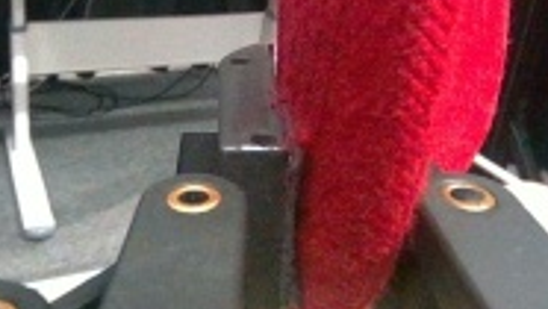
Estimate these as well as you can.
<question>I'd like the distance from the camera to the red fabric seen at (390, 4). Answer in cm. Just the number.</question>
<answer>6.6</answer>
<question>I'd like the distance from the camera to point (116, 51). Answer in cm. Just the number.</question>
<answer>167.0</answer>
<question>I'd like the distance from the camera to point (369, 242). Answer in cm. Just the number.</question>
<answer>7.9</answer>
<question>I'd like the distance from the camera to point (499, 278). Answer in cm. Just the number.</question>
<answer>6.6</answer>
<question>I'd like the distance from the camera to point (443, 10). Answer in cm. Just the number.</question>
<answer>6.5</answer>
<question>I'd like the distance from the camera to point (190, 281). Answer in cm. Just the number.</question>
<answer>6.2</answer>
